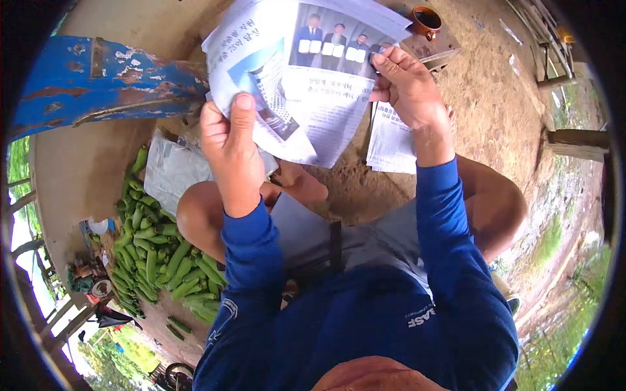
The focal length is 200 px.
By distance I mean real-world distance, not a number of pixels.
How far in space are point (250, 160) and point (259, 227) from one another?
125mm

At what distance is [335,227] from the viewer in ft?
1.437

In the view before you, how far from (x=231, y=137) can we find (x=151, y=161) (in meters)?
0.825

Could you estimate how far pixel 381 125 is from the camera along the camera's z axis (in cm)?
63.9

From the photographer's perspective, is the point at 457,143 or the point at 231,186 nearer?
the point at 231,186

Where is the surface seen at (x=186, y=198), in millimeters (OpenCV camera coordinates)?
(-232, -1, 317)

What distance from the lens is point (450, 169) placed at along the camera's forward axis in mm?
263

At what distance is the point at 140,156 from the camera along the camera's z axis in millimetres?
698

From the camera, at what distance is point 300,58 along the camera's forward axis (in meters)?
0.211

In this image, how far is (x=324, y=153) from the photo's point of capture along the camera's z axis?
0.294 meters

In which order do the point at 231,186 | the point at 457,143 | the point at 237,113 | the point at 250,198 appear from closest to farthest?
the point at 237,113, the point at 231,186, the point at 250,198, the point at 457,143

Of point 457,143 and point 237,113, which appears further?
point 457,143

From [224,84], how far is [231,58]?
2.9 cm

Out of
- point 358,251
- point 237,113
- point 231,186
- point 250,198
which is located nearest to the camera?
point 237,113

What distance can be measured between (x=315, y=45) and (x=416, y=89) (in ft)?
0.457

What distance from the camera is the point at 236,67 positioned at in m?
0.155

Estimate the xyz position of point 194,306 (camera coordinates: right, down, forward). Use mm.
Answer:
(-690, 627, 901)

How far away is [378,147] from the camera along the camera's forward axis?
0.670 meters

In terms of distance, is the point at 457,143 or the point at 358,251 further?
the point at 457,143

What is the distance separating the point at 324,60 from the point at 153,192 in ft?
3.077

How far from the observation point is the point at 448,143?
0.238 metres

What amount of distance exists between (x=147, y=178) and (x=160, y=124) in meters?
0.266

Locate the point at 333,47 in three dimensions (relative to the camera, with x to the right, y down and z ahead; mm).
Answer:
(27, -194, 201)
